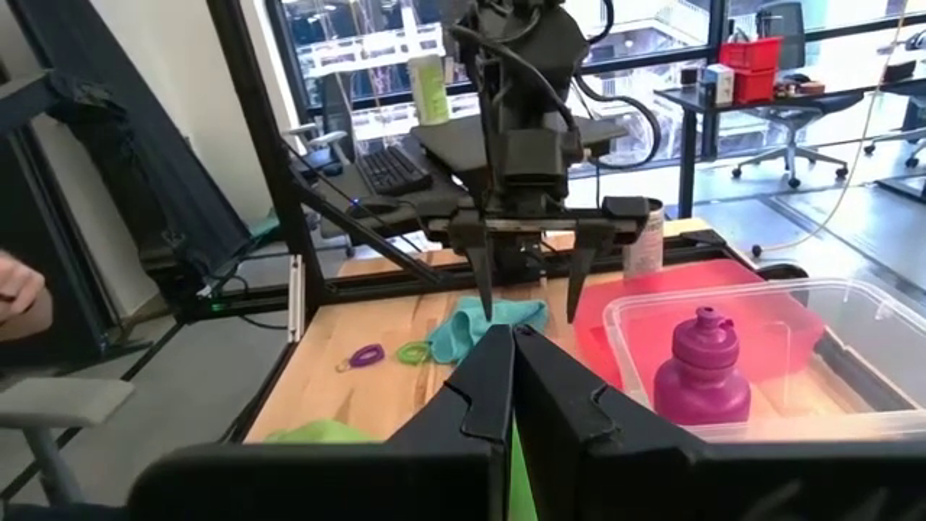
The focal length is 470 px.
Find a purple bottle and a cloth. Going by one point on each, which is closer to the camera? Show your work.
Purple bottle: at (702, 391), depth ≈ 34.1 cm
Cloth: at (457, 333), depth ≈ 67.7 cm
Comparison: 34.1 < 67.7
Answer: purple bottle
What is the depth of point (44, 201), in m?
2.235
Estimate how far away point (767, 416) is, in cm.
50.2
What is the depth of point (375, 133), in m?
3.499
